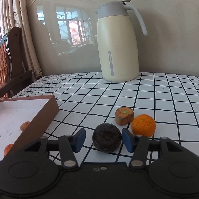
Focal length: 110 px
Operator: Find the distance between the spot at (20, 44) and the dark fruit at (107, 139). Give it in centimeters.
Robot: 78.5 centimeters
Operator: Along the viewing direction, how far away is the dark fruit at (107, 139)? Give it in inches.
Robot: 6.0 inches
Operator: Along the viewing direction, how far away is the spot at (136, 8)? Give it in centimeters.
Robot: 24.5 centimeters
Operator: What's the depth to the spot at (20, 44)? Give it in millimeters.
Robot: 551 millimeters
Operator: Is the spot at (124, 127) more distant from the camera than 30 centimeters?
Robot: nope
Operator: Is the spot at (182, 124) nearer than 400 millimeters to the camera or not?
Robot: yep
